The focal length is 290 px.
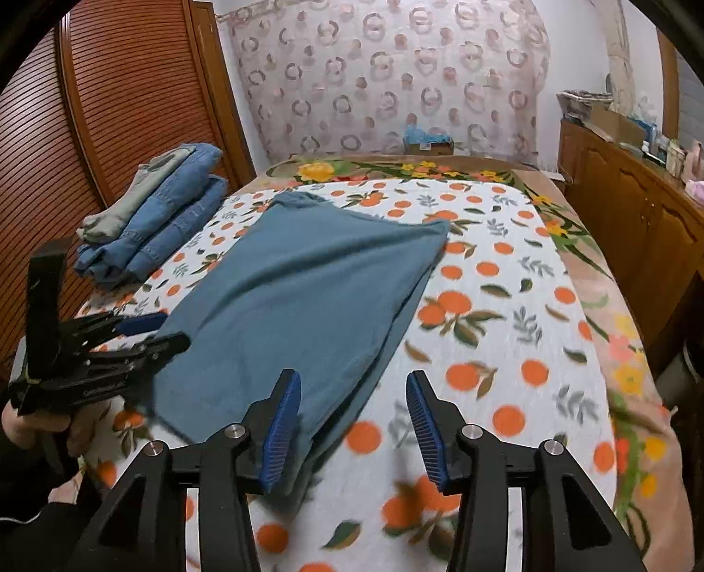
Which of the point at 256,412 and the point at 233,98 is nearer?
the point at 256,412

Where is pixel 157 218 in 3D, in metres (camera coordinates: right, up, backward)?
(-0.269, 0.099, -0.327)

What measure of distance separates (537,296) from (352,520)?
0.716 ft

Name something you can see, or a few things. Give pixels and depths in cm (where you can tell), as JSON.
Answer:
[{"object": "wooden cabinet", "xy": [642, 231]}, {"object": "orange-print cloth", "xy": [494, 314], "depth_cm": 20.4}, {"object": "louvred wooden door", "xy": [101, 106]}]

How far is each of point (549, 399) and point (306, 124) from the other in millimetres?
2261

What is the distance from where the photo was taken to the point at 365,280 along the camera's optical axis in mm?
240

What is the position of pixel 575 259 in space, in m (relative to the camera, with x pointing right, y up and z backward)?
(0.608, 0.086, -0.612)

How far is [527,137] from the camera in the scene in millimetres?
1519

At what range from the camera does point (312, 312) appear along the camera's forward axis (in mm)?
222

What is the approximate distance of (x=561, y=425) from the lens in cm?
12.9

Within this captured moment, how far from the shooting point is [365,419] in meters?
0.16

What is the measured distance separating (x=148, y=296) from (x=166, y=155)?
0.890 feet

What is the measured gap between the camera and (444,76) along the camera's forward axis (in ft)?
4.81

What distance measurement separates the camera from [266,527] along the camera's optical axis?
114 mm

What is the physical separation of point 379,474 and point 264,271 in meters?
0.19

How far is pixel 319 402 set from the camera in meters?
0.16

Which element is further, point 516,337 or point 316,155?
point 316,155

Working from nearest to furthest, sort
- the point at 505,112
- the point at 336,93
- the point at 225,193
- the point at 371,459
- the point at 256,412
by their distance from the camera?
the point at 256,412 → the point at 371,459 → the point at 225,193 → the point at 505,112 → the point at 336,93
